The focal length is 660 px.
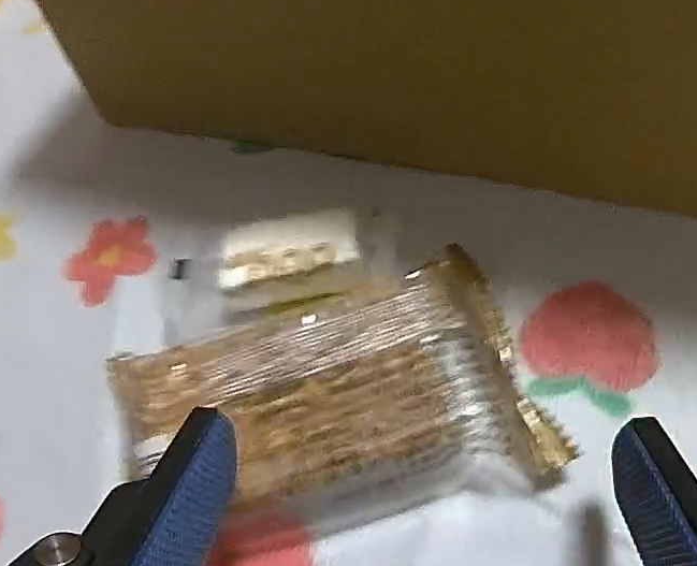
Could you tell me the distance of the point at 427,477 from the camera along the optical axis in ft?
0.467

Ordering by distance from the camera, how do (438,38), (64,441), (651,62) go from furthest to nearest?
(64,441) > (438,38) > (651,62)

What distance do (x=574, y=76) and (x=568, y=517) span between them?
100mm

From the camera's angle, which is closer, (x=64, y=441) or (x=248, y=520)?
(x=248, y=520)

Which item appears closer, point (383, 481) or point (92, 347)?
point (383, 481)

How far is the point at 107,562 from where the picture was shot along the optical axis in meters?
0.079

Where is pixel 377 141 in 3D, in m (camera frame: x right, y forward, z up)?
(0.008, 0.195, 0.042)

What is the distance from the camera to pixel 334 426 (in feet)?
0.439

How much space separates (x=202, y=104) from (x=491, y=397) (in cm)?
14.0

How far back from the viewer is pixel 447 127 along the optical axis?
0.581 feet

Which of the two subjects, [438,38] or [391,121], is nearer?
[438,38]

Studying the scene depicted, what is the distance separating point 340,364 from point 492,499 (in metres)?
0.045

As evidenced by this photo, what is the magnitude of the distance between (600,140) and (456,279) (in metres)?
0.052

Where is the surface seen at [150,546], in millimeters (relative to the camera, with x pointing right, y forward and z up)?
(-28, 84, -36)

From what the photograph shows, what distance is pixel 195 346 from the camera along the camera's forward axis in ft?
0.501

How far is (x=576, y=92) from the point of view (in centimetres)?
14.7

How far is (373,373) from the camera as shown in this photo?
139mm

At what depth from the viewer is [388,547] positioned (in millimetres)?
137

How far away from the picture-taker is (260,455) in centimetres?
13.5

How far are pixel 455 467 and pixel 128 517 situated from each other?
79 millimetres

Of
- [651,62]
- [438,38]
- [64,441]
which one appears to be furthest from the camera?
[64,441]

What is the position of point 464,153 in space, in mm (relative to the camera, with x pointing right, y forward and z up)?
(33, 184, 37)
